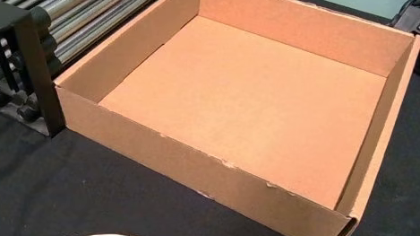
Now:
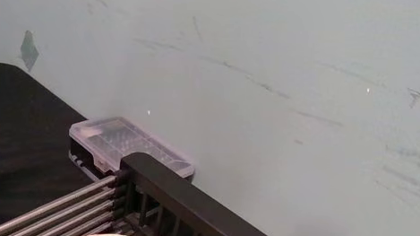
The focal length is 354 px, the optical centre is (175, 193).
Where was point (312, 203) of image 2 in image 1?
out of view
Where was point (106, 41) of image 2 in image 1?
out of view
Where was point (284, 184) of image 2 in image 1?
out of view
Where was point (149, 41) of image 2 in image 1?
out of view
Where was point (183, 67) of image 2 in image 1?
out of view
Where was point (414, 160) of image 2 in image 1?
out of view
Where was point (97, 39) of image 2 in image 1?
out of view
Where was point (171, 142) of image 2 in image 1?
out of view
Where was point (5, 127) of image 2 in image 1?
out of view
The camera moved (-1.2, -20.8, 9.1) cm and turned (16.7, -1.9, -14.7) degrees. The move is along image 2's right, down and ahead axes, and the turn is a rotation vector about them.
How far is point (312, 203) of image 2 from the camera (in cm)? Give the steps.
In image 1: out of view, so can't triangulate
Depth by eye ≈ 34.4 cm
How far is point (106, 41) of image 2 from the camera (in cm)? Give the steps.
In image 1: out of view, so can't triangulate
Depth by eye ≈ 49.6 cm
